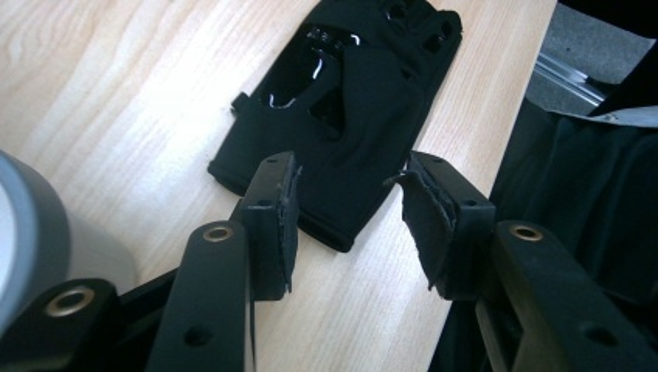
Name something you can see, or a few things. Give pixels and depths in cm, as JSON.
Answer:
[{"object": "grey bin", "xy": [31, 233], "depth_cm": 8.1}]

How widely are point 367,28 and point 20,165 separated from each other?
187 millimetres

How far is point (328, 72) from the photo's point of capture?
197 mm

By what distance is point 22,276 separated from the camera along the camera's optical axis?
77mm

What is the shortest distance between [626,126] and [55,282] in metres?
0.360

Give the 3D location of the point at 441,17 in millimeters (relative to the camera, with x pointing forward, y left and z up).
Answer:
(218, -75, 110)

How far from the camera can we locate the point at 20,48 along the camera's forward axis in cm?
18.7

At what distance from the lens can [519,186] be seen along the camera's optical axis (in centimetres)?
24.2

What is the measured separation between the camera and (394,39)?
211 mm

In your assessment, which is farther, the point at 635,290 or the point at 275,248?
the point at 635,290

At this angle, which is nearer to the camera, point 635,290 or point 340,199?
point 340,199

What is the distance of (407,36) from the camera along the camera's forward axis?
0.213 meters

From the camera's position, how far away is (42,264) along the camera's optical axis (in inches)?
3.20

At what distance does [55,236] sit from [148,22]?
17.1 centimetres

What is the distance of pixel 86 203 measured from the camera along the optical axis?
0.165 meters

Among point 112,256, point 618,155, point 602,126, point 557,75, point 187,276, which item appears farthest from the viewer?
point 557,75

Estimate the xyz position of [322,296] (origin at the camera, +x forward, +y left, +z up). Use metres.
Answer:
(0.168, 0.003, -0.056)

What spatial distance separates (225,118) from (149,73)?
0.173ft
